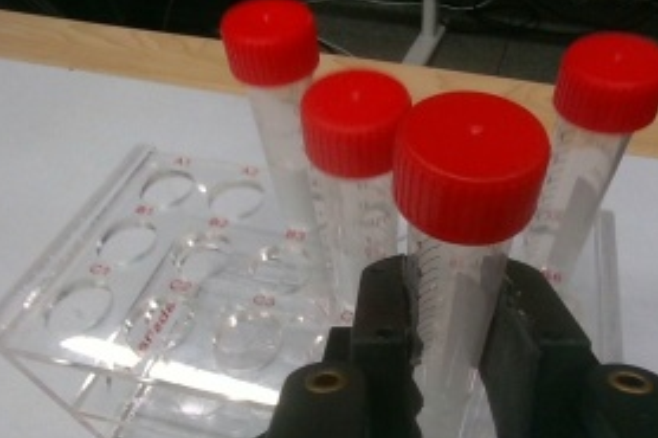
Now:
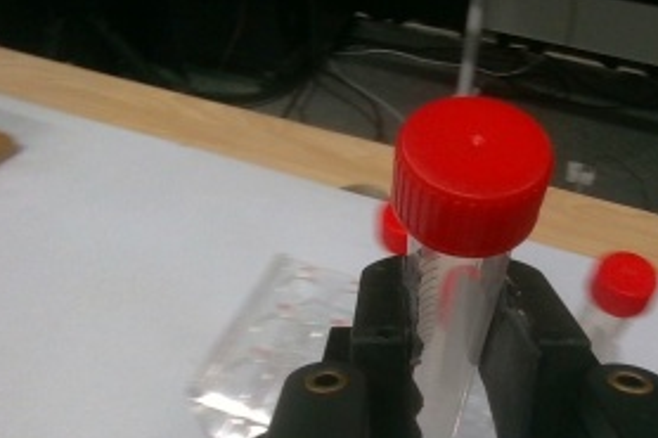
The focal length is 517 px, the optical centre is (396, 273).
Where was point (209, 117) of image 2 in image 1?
[113, 42]
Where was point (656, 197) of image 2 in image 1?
hidden
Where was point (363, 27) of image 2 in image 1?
out of view
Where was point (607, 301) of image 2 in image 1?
[593, 109]
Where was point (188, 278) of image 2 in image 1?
[74, 215]
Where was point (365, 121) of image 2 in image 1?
hidden
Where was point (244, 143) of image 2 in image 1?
[156, 66]
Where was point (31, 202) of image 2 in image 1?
out of view
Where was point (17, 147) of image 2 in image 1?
out of view
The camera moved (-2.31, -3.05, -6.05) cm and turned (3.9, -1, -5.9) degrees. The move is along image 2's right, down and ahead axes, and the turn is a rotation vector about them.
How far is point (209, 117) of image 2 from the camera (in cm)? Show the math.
In image 1: (113, 42)
Lens distortion: small
Corrected for the turn = (113, 42) rotated by (-3.9, 1, 5.9) degrees = (155, 59)
Disparity in y = 59 - 117 = -58 px
Pixels from centre = 59 - 273 = -214 px
Depth = (focal length * move down - pixels from centre * move ahead) / disparity = (517 * (-3.05) - (-214) * (-6.05)) / (-58) = (-1576.85 - 1294.7) / (-58) = -2871.55 / (-58) = 49.5 cm
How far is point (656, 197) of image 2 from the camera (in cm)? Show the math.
In image 1: hidden, so can't triangulate
Depth: about 141.9 cm
